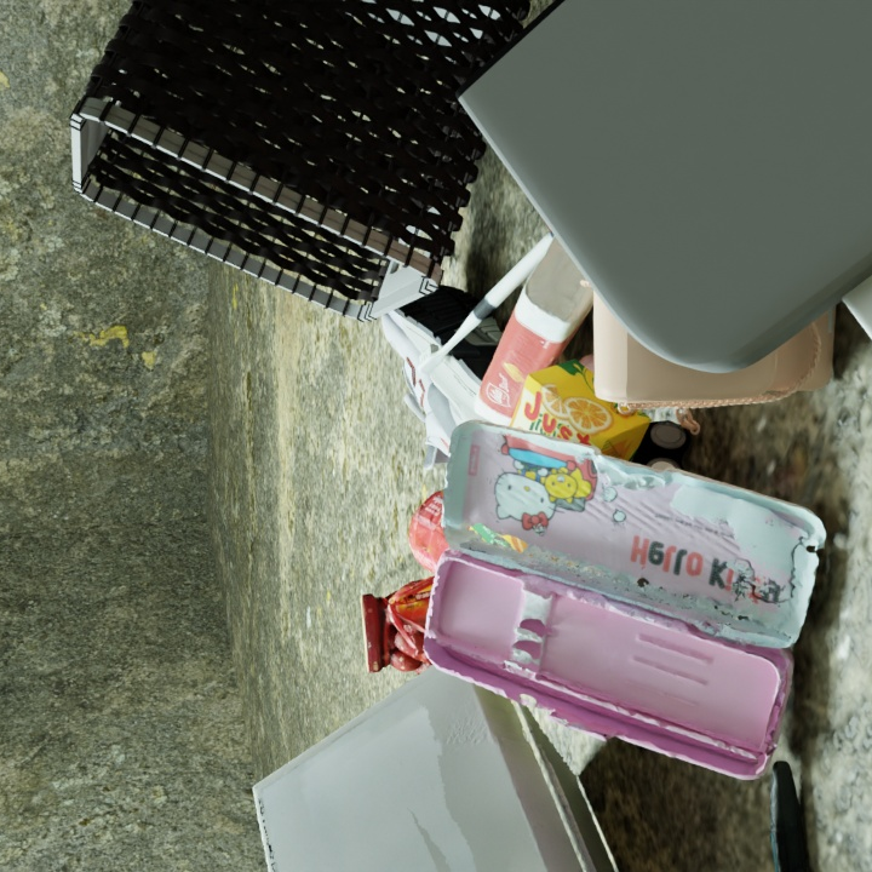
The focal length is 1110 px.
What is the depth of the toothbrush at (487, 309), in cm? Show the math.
Edges: (417, 373), (552, 241)
Physical span across the line of sight ≈ 13.3 cm
Span in the image = √((552 - 417)² + (373 - 241)²) = 189 px
Depth = focal length · physical span / span in the image = 1110 · 13.3 / 189 = 78.1 cm
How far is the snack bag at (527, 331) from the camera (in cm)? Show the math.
Edges: (576, 264), (478, 415)
Physical span across the line of sight ≈ 11.1 cm
Span in the image = √((576 - 478)² + (415 - 264)²) = 180 px
Depth = focal length · physical span / span in the image = 1110 · 11.1 / 180 = 68.5 cm
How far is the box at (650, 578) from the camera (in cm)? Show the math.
Edges: (442, 525), (805, 619)
Physical span across the line of sight ≈ 19.5 cm
Span in the image = √((805 - 442)² + (619 - 525)²) = 375 px
Depth = focal length · physical span / span in the image = 1110 · 19.5 / 375 = 57.7 cm
